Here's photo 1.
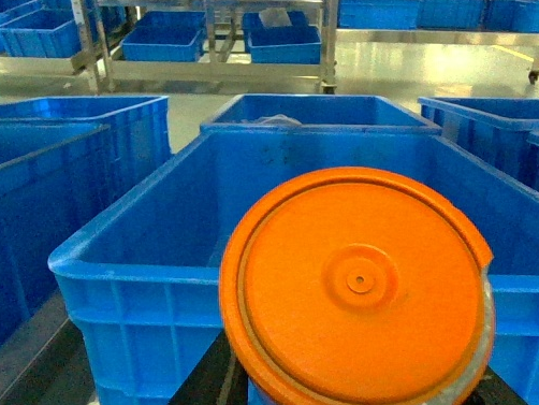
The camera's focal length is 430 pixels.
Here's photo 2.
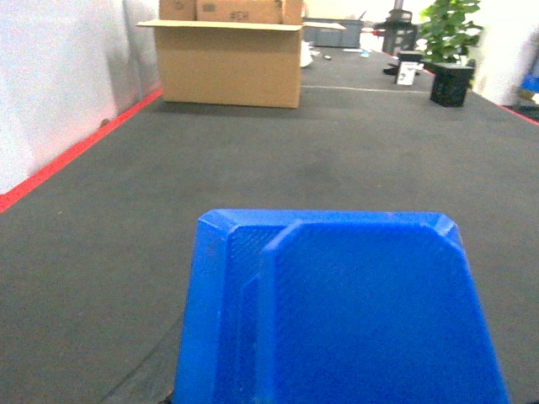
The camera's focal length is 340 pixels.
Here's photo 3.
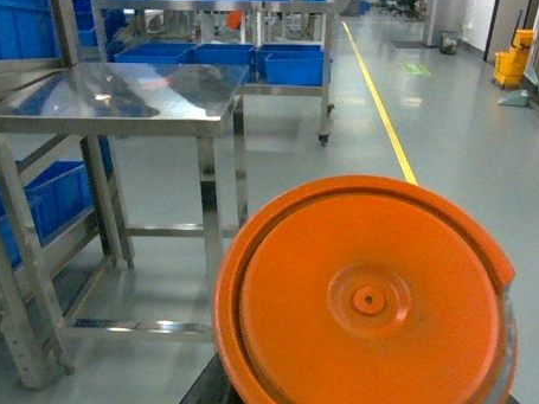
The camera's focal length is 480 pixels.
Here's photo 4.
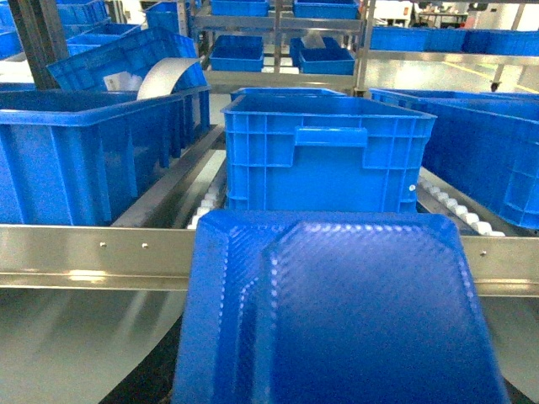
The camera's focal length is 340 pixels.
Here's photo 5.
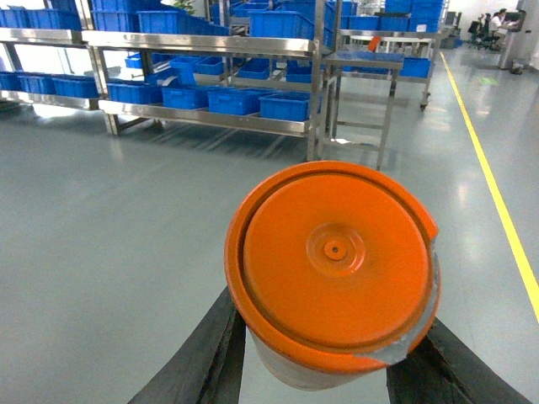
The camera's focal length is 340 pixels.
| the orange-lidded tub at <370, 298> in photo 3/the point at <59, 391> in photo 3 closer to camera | orange-lidded tub at <370, 298> in photo 3 |
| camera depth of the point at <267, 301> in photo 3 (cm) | 7 |
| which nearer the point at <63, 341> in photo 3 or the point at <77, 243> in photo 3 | point at <63, 341> in photo 3 |
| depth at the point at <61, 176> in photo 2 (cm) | 68 |
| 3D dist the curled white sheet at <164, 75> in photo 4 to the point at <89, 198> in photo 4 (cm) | 45 |
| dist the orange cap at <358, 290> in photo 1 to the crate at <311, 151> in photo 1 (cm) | 55 |
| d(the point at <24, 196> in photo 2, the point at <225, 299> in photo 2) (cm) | 69 |
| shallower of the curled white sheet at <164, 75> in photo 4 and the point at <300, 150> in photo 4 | point at <300, 150> in photo 4 |
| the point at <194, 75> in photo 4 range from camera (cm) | 108 |
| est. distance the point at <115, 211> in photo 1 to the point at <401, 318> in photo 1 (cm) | 26 |
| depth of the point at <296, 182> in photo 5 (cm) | 7 |
